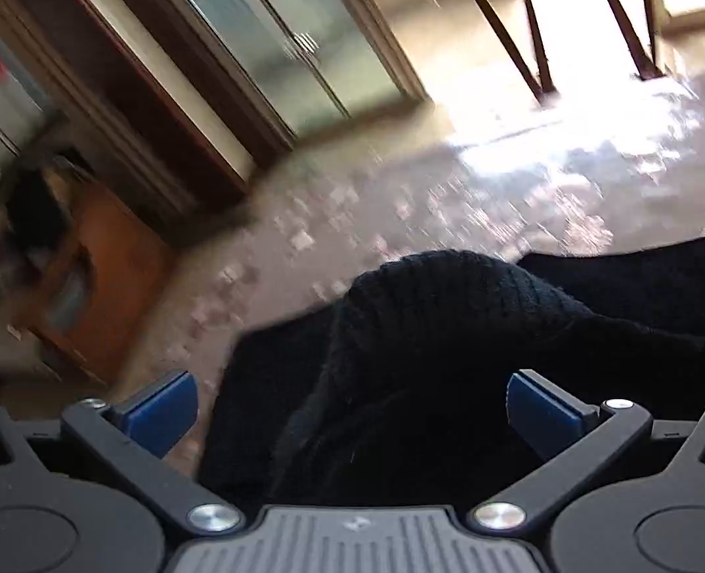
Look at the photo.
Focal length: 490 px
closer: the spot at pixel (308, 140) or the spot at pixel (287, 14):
the spot at pixel (287, 14)
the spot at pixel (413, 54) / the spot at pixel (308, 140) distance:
0.79 meters
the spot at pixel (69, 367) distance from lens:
2.22 meters
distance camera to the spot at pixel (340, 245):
0.54 meters
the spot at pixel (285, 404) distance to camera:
0.42 meters
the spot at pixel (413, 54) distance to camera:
2.45 meters
